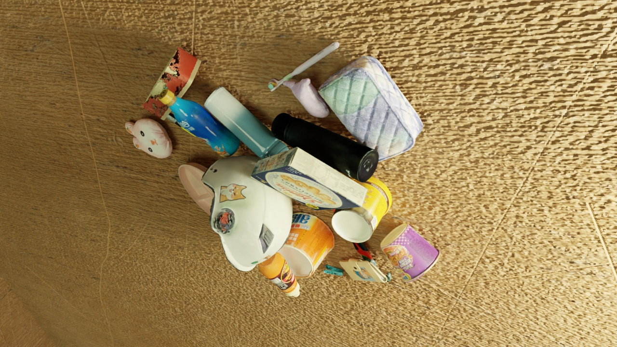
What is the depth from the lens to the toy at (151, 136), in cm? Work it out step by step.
Opposite edges: (125, 123), (171, 153)
Physical size across the view ≈ 15.0 cm
Apparent size = √((171 − 125)² + (153 − 123)²) = 55 px
Focal length ≈ 440 px
Depth = focal length × physical size / apparent size = 440 × 15.0 / 55 = 120.0 cm
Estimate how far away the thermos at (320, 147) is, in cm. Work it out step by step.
Opposite edges: (271, 124), (375, 170)
Physical size across the view ≈ 23.6 cm
Apparent size = √((375 − 271)² + (170 − 124)²) = 114 px
Depth = focal length × physical size / apparent size = 440 × 23.6 / 114 = 91.1 cm
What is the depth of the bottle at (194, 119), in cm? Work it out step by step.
Opposite edges: (160, 92), (236, 150)
Physical size across the view ≈ 21.9 cm
Apparent size = √((236 − 160)² + (150 − 92)²) = 96 px
Depth = focal length × physical size / apparent size = 440 × 21.9 / 96 = 100.4 cm
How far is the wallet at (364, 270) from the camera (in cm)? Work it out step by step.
Opposite edges: (339, 261), (388, 280)
Physical size across the view ≈ 13.8 cm
Apparent size = √((388 − 339)² + (280 − 261)²) = 53 px
Depth = focal length × physical size / apparent size = 440 × 13.8 / 53 = 114.6 cm
